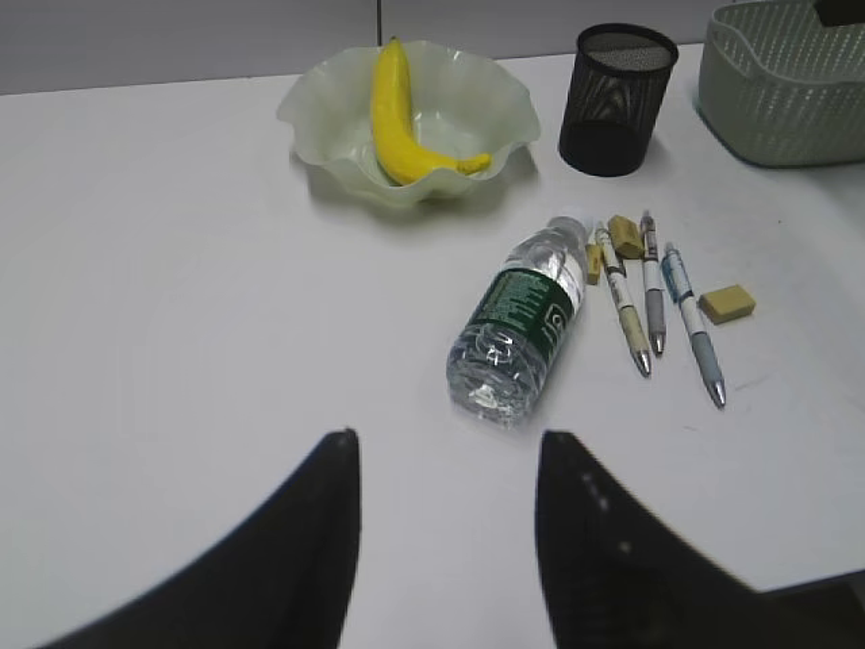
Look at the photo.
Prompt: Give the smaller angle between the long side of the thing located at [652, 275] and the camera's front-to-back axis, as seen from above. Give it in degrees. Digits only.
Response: 8

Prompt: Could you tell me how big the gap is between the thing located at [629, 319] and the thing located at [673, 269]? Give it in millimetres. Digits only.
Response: 30

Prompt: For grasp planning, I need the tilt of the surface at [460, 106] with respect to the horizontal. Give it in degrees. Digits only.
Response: 56

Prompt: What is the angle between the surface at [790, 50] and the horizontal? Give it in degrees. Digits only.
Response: 79

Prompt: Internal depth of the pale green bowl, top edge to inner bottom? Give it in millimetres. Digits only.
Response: 52

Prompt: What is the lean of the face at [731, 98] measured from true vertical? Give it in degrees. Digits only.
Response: 10

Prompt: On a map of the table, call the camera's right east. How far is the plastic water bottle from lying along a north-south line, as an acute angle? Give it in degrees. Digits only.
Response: 26

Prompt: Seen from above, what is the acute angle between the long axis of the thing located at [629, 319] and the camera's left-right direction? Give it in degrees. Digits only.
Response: 87

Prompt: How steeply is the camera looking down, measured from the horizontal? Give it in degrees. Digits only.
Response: 49

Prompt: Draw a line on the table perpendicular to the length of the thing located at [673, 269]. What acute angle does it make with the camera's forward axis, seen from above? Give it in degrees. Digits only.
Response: 90

